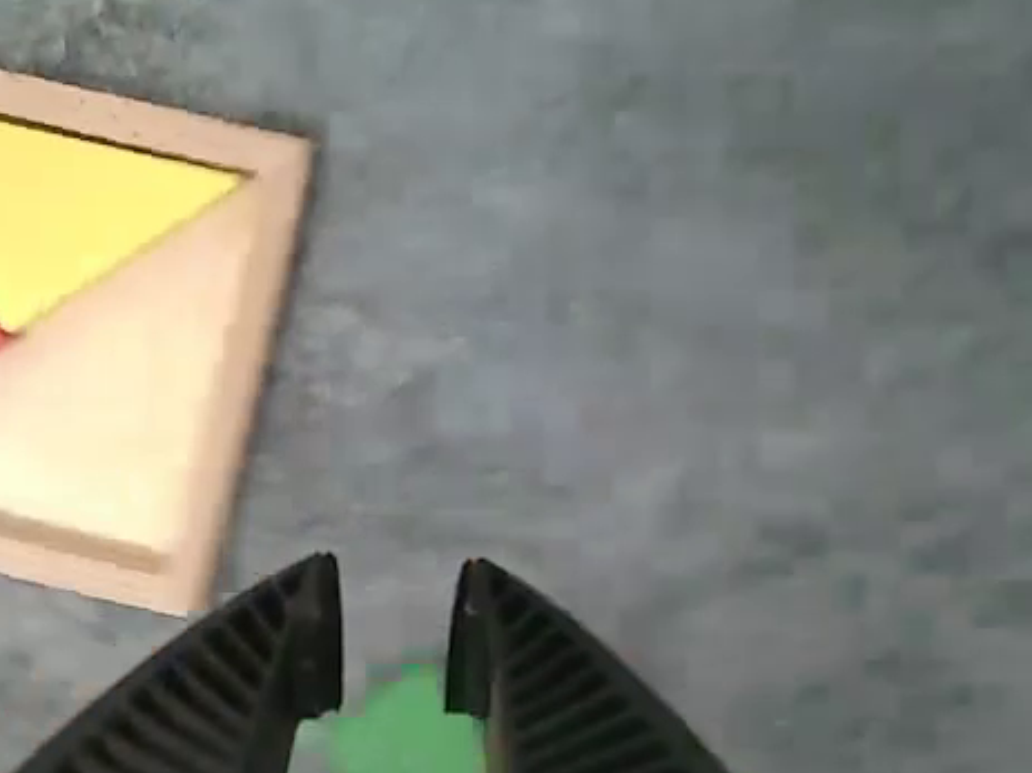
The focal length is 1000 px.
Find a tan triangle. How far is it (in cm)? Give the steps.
Location: (72, 431)
Endpoints: (42, 321), (181, 528)
Apparent span = sqrt((181 - 42)^2 + (528 - 321)^2) = 249 px
Actual span ≈ 6.3 cm
Distance = focal length * actual span / apparent span = 1000 * 6.3 / 249 = 25.3 cm
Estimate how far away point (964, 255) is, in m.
0.243
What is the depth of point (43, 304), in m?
0.249
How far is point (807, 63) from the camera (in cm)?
23.6
